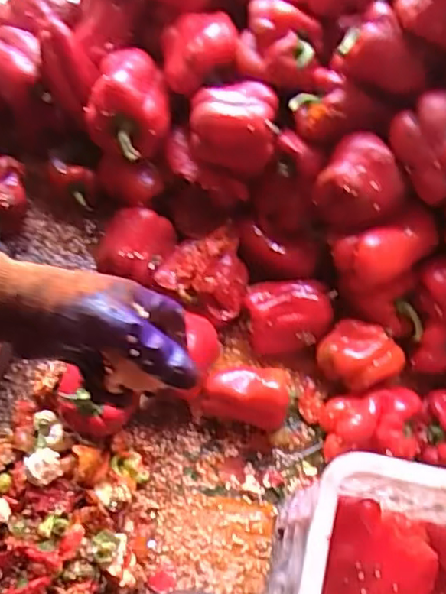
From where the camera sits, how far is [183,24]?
2.490ft

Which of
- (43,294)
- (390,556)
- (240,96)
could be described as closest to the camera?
(43,294)

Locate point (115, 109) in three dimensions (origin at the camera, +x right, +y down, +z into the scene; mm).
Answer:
(-131, -221, 755)

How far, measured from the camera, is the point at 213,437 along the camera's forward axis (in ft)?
2.550

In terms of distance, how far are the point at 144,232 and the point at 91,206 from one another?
96 millimetres

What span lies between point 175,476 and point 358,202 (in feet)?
1.316

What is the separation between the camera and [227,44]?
0.748 meters

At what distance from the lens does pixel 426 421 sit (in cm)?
76.7

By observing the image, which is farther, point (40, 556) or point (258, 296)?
point (258, 296)

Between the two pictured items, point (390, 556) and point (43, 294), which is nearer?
point (43, 294)

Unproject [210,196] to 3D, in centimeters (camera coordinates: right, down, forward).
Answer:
(-1.7, -12.7, 80.6)

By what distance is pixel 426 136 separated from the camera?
0.682 meters

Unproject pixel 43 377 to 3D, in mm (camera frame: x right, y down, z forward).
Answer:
(-238, 108, 790)

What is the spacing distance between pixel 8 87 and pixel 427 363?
665 mm

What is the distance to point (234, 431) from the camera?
779 mm

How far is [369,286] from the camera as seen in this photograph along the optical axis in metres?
0.721

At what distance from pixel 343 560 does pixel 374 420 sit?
0.684 feet

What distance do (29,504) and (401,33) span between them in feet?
2.196

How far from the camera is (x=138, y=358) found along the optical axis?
39.5 centimetres

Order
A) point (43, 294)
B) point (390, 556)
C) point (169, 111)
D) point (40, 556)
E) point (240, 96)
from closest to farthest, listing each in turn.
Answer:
point (43, 294) → point (390, 556) → point (40, 556) → point (240, 96) → point (169, 111)

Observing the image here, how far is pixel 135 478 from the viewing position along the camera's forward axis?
73.4 centimetres

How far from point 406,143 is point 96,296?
0.448m

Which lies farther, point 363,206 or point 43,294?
point 363,206
